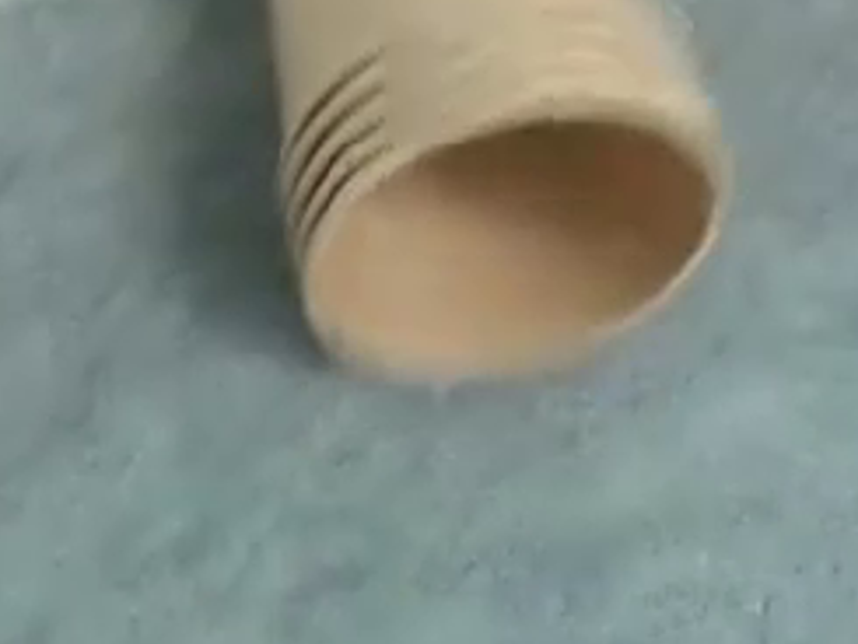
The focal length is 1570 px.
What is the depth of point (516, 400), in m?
0.314
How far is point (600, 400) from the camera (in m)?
0.312
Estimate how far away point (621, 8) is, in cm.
27.2
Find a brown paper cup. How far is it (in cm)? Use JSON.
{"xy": [499, 169], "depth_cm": 31.9}
